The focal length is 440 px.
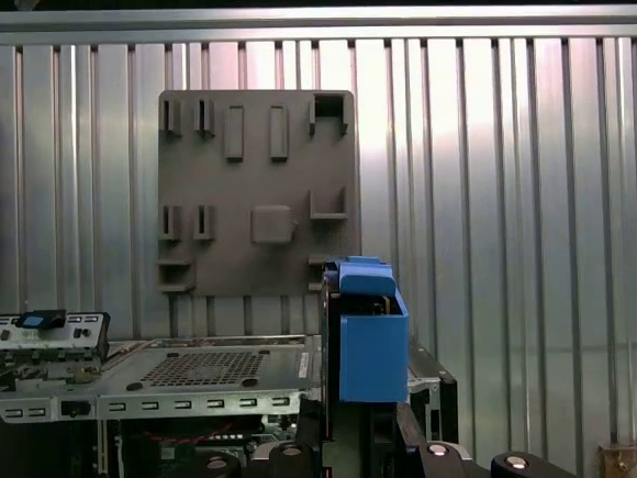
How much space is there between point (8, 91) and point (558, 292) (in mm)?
632

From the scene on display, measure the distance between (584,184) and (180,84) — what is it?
1.489 ft

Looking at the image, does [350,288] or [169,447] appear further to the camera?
[169,447]

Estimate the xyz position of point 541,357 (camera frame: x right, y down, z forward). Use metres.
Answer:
(0.245, 0.130, 0.467)

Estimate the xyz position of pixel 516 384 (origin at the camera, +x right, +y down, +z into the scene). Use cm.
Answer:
(21.7, 15.9, 46.7)

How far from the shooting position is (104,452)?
438 millimetres

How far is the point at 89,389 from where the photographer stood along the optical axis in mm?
307

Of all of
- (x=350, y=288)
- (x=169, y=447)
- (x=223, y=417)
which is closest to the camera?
(x=350, y=288)

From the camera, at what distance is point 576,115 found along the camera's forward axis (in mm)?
467

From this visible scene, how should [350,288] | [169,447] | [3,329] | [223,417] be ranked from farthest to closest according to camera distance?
[169,447] → [3,329] → [223,417] → [350,288]

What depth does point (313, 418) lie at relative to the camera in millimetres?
133

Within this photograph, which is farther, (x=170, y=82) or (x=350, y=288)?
(x=170, y=82)

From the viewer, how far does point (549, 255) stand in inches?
18.37

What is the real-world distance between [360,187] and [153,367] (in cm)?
26.5

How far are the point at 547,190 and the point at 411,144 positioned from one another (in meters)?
0.16

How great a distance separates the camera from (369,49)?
467 mm

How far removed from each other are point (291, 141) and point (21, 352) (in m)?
0.30

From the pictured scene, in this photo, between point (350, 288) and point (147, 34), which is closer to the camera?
point (350, 288)

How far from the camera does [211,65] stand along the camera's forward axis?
0.47 m

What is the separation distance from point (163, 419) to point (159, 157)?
0.860 ft

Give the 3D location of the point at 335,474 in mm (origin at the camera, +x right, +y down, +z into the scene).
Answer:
(5, 70, 128)

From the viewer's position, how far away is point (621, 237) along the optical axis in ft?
1.53

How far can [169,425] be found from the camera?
0.31 meters
